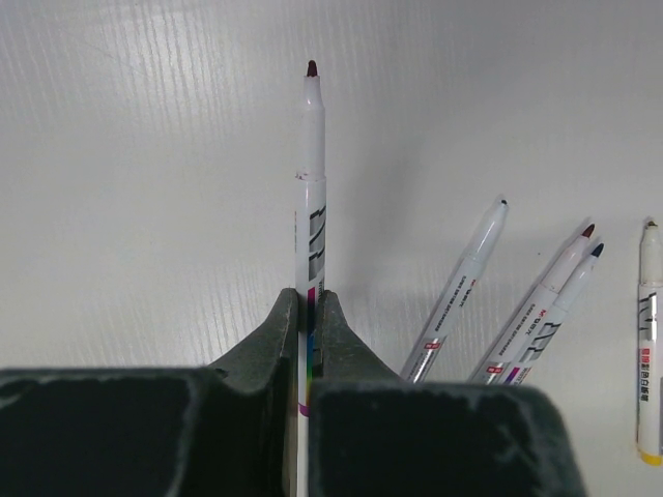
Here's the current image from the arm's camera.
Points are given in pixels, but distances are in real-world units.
the spot at pixel 361,422 ↔ the spot at pixel 557,252 distance	0.195 m.
3D dist the spot at pixel 408,344 to the spot at pixel 492,74	0.134 m.
the spot at pixel 408,344 observed depth	0.208 m.
camera depth of the spot at pixel 361,422	0.033 m.
viewer distance to the spot at pixel 492,74	0.178 m.
